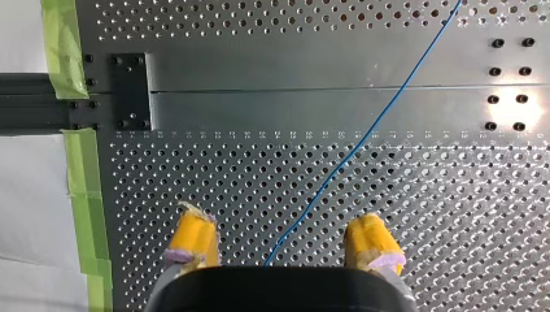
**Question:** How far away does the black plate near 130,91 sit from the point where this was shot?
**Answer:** Approximately 51.3 cm.

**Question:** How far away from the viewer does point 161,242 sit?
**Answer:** Approximately 55.4 cm.

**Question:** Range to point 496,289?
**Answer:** Approximately 48.2 cm.

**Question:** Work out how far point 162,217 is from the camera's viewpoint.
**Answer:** Approximately 54.5 cm.

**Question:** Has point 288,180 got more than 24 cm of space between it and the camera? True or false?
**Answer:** True.

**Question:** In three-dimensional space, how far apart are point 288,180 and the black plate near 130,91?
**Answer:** Approximately 23.7 cm.

